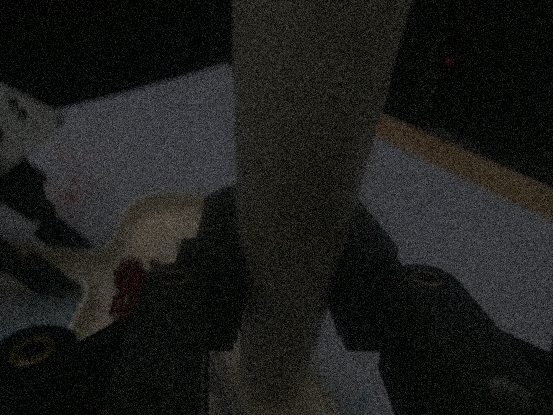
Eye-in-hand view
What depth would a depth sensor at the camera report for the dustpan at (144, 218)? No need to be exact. 31 cm
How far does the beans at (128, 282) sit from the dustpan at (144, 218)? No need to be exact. 7 cm
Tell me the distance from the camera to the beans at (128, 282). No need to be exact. 26 cm
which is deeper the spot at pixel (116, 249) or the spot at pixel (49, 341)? the spot at pixel (116, 249)
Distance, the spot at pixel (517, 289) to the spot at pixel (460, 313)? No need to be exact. 28 cm
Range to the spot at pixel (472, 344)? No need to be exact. 6 cm
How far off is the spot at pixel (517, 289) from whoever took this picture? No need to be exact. 30 cm
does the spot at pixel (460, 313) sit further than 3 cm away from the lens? yes
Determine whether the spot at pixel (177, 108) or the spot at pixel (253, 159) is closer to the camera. the spot at pixel (253, 159)
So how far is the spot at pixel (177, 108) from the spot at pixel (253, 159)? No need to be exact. 46 cm
